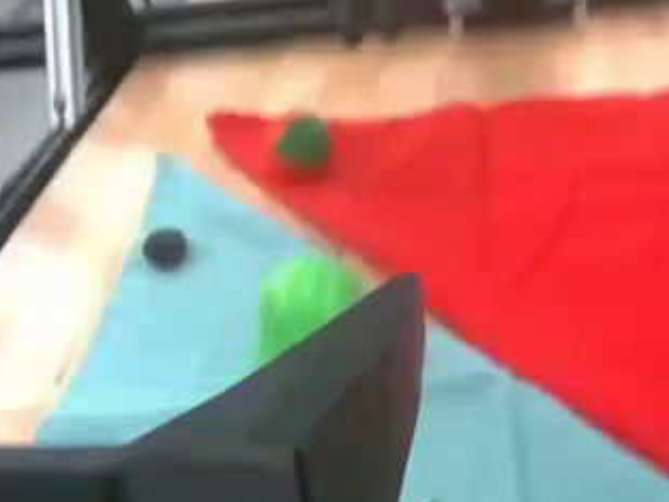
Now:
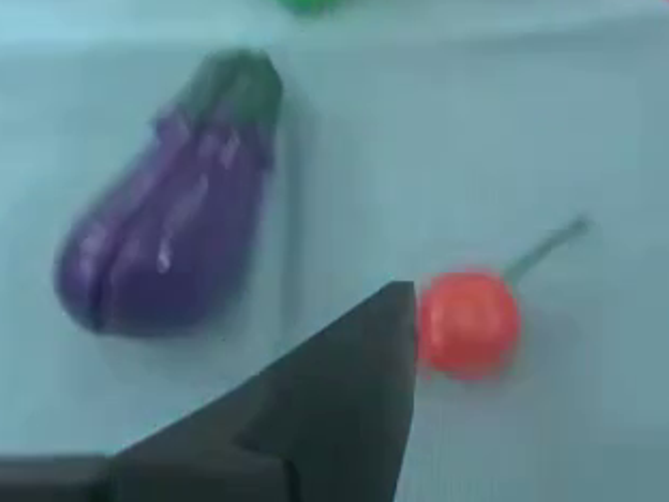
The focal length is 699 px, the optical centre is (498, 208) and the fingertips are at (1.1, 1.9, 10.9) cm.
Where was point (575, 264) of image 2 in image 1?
out of view
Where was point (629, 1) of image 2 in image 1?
[469, 366]
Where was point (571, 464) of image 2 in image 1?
out of view
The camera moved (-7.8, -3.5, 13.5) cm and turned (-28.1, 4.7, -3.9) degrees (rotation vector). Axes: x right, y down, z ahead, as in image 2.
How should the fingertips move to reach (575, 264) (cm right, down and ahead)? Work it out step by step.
Match in image 1: out of view, so can't triangulate
Depth: about 17.5 cm
Right of the camera = (x - centre x) * depth / focal length = (575 - 498) * 17.5 / 699 = 1.9 cm
Down from the camera = (y - centre y) * depth / focal length = (264 - 208) * 17.5 / 699 = 1.4 cm
Offset = (right, down, depth) - fingertips = (1.9, 1.4, 17.5) - (1.1, 1.9, 10.9) = (0.8, -0.5, 6.6) cm
Between the fingers? no
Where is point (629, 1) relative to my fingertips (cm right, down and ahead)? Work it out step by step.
Match in image 1: (469, 366)
Lens distortion: small
Corrected for the turn = (469, 366) rotated by (28.1, -4.7, 3.9) degrees = (411, 11)
Shift in x = 411 - 629 = -218 px
Pixels from centre = 411 - 498 = -87 px
Depth = (focal length * move right - pixels from centre * move ahead) / shift = (699 * (-7.8) - (-87) * 13.5) / (-218) = (-5452.2 - (-1174.5)) / (-218) = -4277.7 / (-218) = 19.6 cm
Right of the camera = (x - centre x) * depth / focal length = (629 - 498) * 19.6 / 699 = 3.7 cm
Down from the camera = (y - centre y) * depth / focal length = (1 - 208) * 19.6 / 699 = -5.8 cm
Offset = (right, down, depth) - fingertips = (3.7, -5.8, 19.6) - (1.1, 1.9, 10.9) = (2.6, -7.7, 8.7) cm
Between the fingers? no
